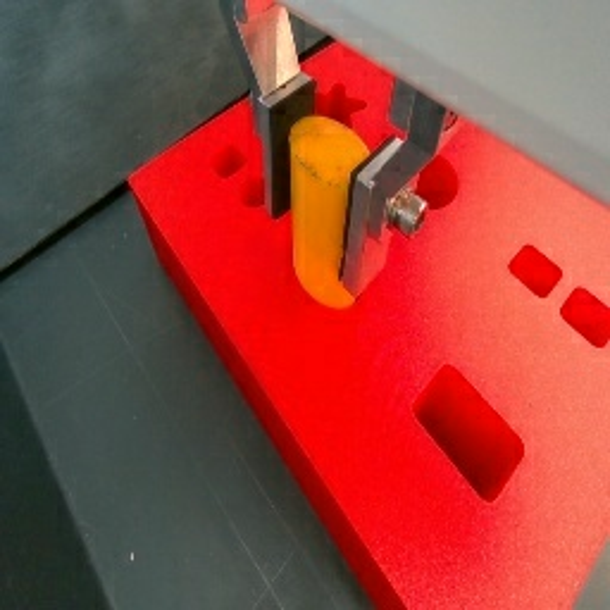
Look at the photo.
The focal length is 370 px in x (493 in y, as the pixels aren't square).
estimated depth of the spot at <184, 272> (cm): 18.3
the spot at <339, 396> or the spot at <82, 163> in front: spot at <339, 396>
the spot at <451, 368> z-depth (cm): 15.2
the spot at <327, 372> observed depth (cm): 15.3
